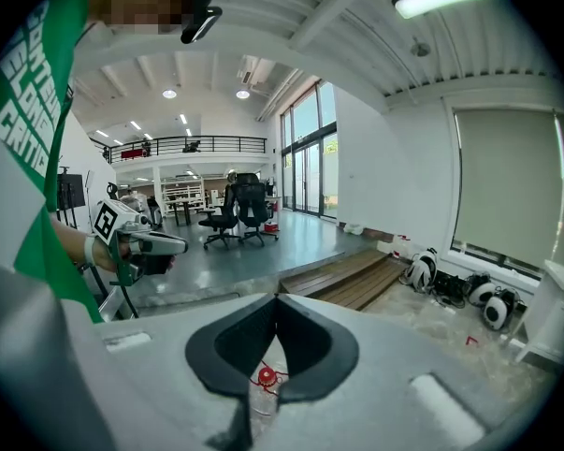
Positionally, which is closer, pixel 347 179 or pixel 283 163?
pixel 347 179

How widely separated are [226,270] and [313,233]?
74.44 inches

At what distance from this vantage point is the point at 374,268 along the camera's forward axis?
179.8 centimetres

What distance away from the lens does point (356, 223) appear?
2.91 meters

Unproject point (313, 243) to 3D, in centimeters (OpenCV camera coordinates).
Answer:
(53.4, 30.6, 232.3)

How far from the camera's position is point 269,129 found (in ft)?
20.17

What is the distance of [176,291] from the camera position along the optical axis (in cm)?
108.3

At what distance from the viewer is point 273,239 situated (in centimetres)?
256.0

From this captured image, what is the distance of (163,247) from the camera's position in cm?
19.7

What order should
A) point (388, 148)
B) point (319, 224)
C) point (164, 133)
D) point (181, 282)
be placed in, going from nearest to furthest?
point (181, 282), point (388, 148), point (319, 224), point (164, 133)

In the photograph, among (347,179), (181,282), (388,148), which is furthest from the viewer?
(347,179)

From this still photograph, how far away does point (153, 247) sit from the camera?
0.19m

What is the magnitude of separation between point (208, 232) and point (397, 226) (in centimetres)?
381.5

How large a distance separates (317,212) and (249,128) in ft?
18.09

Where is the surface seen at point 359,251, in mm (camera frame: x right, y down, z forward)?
(1275, 421, 2138)

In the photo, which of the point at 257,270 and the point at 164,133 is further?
the point at 164,133

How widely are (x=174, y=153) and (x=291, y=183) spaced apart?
206.03 inches

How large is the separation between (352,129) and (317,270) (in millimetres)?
2997

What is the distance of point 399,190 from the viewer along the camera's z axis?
1977 mm

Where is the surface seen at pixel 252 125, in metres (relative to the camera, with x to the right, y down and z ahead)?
(-1.492, -5.074, 6.185)

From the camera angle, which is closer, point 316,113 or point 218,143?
point 316,113

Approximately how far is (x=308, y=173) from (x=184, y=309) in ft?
15.95

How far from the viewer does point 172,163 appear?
4.81 m
